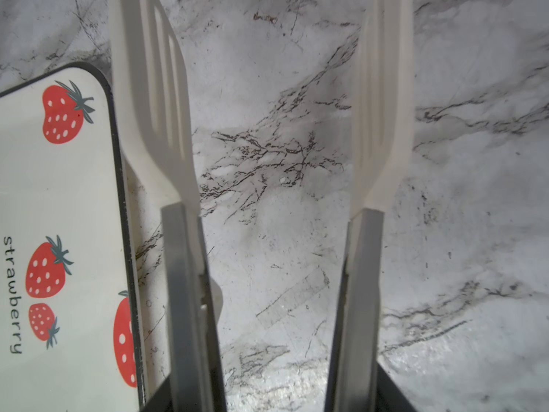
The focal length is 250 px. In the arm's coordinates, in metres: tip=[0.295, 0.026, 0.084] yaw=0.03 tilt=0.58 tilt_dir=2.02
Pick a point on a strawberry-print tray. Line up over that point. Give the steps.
Strawberry-print tray: pixel (40, 340)
Spot straight below the gripper: (318, 301)
Error right in the image ≈ -0.263 m
Error up in the image ≈ -0.054 m
Image right, in the arm's axes = (cos(yaw), sin(yaw)) = (cos(0.03), sin(0.03)) = (1.000, 0.030)
Image up, in the arm's axes = (-sin(yaw), cos(yaw)) = (-0.030, 1.000)
Move = error right * image right + error up * image up = -0.263 * (1.000, 0.030) + (-0.054) * (-0.030, 1.000) = (-0.261, -0.062) m
Target = tip + move = (0.295, 0.026) + (-0.261, -0.062) = (0.034, -0.036) m
Length of the move = sqrt((-0.261)^2 + (-0.062)^2) = 0.268 m
Already lined up (within 0.02 m)? 0.268 >= 0.02, so no
